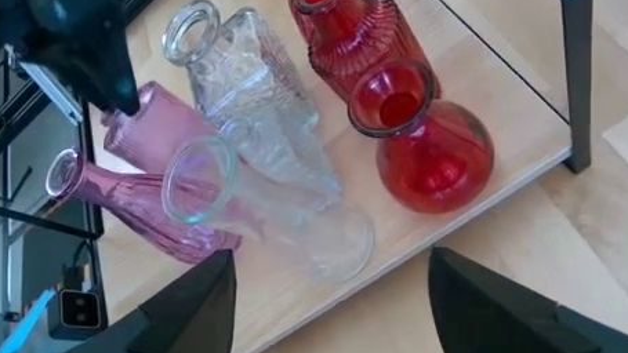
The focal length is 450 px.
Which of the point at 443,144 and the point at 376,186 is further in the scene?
the point at 376,186

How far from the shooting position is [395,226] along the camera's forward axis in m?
0.310

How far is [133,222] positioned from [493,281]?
11.12 inches

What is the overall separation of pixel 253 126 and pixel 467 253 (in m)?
0.176

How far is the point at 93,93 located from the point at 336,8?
203 mm

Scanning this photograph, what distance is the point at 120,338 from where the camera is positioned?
0.199 feet

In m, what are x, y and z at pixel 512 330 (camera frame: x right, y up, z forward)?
(0.032, -0.025, 0.073)

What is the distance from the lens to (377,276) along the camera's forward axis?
31.1 centimetres

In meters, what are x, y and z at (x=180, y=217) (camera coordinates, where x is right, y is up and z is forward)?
(-0.062, -0.019, 0.204)

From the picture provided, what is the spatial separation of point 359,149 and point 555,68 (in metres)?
0.154

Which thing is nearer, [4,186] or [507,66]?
[507,66]

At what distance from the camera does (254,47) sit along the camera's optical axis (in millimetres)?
293

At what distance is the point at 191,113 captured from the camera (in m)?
0.371

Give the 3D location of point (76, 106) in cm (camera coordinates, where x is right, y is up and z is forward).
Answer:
(-35.7, 10.5, 66.0)

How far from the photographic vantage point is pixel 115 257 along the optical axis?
0.450m

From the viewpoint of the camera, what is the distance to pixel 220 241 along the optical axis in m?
0.357

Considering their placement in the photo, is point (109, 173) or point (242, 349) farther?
point (242, 349)

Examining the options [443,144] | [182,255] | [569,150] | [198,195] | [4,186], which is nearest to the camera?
[198,195]

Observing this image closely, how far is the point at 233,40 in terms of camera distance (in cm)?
29.4

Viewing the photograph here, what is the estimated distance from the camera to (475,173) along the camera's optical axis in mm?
270

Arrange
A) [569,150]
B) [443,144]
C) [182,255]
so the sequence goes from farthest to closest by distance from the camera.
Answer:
[182,255] > [569,150] > [443,144]

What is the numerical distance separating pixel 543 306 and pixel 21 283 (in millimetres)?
2658

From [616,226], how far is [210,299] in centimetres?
29.5
